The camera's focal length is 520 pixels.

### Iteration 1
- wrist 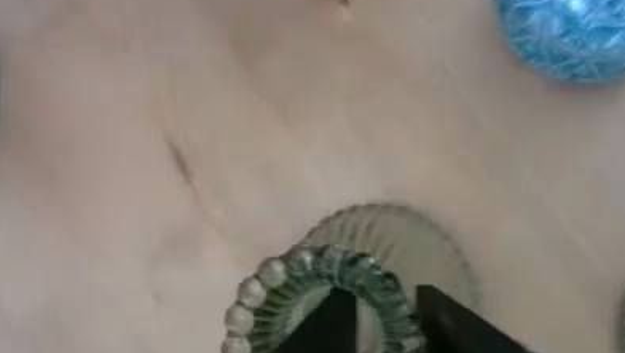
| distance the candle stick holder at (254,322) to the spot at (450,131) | 11 centimetres |

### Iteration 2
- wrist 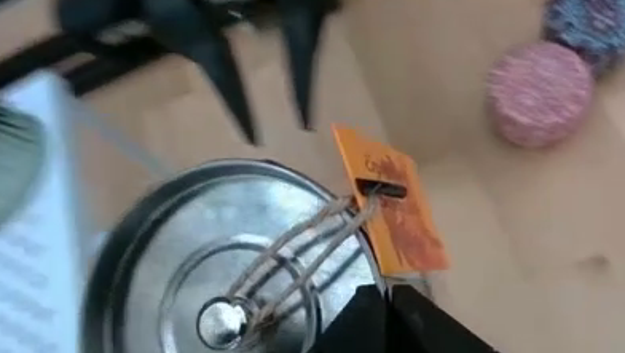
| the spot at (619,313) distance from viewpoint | 29 centimetres |
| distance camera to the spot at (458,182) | 36 centimetres |
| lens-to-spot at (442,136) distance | 37 centimetres |
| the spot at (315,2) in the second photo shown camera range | 27 centimetres |
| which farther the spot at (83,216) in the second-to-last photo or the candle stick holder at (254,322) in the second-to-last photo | the spot at (83,216) in the second-to-last photo |

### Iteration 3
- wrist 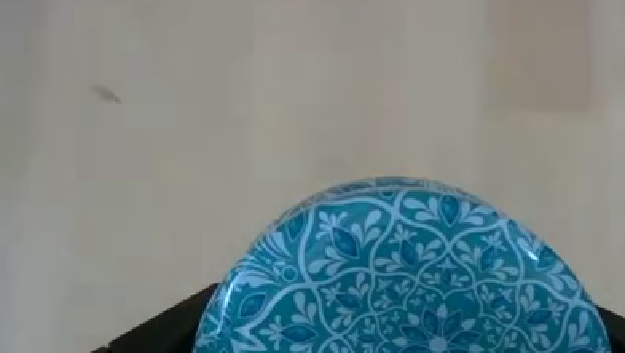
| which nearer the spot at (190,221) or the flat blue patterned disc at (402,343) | the flat blue patterned disc at (402,343) |

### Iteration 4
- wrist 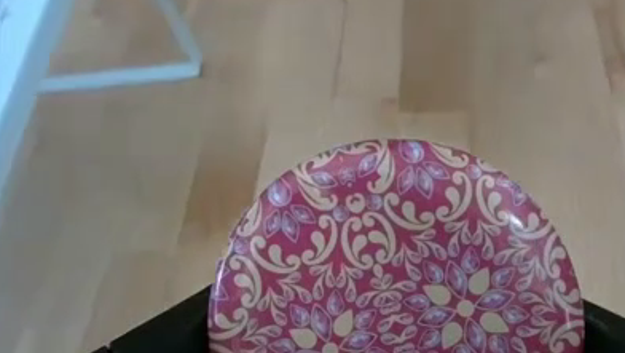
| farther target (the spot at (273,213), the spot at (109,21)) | the spot at (109,21) |
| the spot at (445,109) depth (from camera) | 36 centimetres |
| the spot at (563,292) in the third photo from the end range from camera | 30 centimetres |
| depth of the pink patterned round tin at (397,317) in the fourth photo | 8 centimetres |

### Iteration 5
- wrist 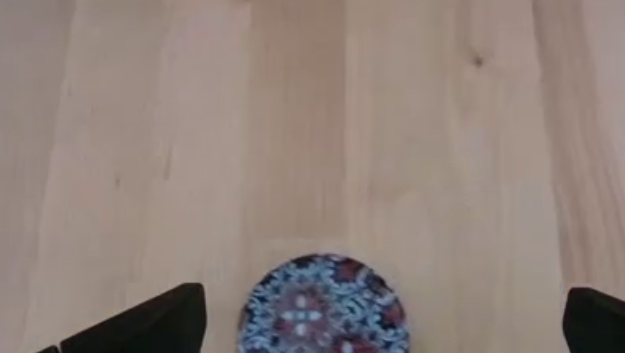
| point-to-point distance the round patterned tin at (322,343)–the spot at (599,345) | 10 centimetres |
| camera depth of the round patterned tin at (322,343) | 18 centimetres |

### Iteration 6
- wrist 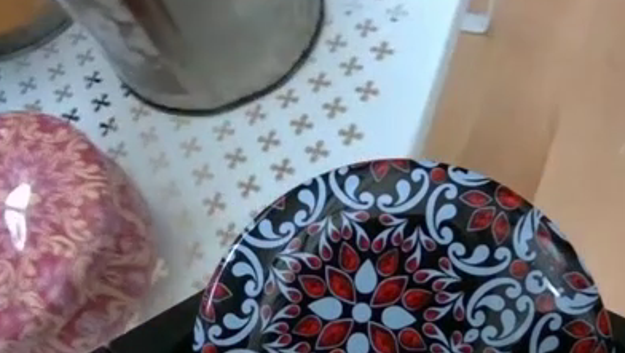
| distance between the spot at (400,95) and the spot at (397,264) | 10 centimetres |
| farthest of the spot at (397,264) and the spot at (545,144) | the spot at (545,144) |
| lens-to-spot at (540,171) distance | 31 centimetres |
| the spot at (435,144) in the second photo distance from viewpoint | 37 centimetres |
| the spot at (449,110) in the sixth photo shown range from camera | 34 centimetres |
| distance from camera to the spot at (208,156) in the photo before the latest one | 25 centimetres |
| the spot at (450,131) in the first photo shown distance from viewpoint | 19 centimetres |
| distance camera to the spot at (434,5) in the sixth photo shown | 17 centimetres |
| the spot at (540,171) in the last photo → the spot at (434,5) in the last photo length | 17 centimetres |
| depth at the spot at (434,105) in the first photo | 19 centimetres |
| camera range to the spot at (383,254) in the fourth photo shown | 8 centimetres |
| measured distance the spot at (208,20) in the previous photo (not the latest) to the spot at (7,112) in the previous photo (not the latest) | 11 centimetres |
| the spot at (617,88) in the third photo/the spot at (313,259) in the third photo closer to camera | the spot at (313,259) in the third photo |
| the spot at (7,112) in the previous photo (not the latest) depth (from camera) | 27 centimetres |
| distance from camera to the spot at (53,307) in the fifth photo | 23 centimetres |
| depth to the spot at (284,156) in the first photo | 20 centimetres |
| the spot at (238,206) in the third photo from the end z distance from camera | 35 centimetres |
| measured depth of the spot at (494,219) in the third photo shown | 7 centimetres |
